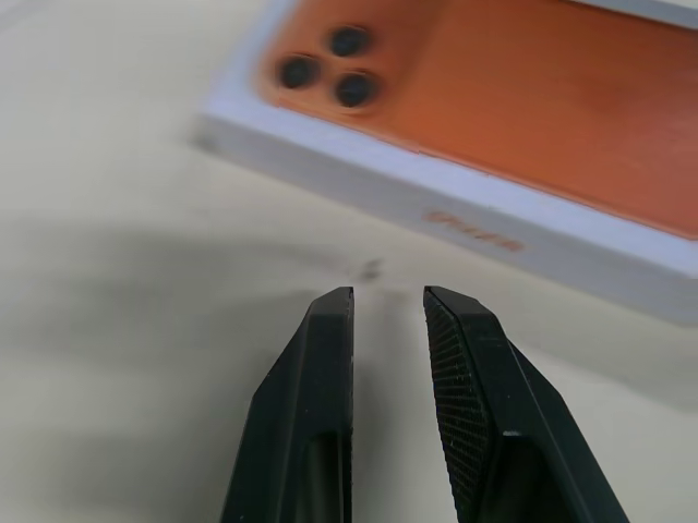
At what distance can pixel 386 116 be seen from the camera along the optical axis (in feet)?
0.373

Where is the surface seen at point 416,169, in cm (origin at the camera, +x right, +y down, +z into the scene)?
(1.7, -2.5, 11.2)

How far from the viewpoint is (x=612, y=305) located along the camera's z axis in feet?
0.372

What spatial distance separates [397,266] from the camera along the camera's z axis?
0.120 m

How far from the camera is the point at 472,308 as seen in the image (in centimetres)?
8.0

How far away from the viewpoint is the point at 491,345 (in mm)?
70

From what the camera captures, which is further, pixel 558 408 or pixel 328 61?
pixel 328 61

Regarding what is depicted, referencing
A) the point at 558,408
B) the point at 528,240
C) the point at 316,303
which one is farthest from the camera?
the point at 528,240

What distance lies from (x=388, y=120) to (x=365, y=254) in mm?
37

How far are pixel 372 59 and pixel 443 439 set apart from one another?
3.81 inches

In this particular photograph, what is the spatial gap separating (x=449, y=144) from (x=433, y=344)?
5.3 cm

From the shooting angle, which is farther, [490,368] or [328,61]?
[328,61]

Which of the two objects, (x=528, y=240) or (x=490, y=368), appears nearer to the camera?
(x=490, y=368)

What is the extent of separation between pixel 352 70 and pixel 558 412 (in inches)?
3.83

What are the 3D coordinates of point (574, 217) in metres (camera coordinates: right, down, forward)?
(0.054, -0.011, 0.104)

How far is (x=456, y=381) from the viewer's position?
0.073 meters

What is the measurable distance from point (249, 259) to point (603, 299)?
97 mm

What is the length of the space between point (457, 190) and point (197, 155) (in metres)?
0.082

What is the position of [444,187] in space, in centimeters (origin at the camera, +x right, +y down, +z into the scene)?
(2.4, -1.9, 11.0)

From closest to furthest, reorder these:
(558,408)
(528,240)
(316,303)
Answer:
(558,408)
(316,303)
(528,240)

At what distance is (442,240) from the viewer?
12.2 centimetres

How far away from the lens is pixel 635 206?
0.102 meters

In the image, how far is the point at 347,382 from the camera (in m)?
0.063
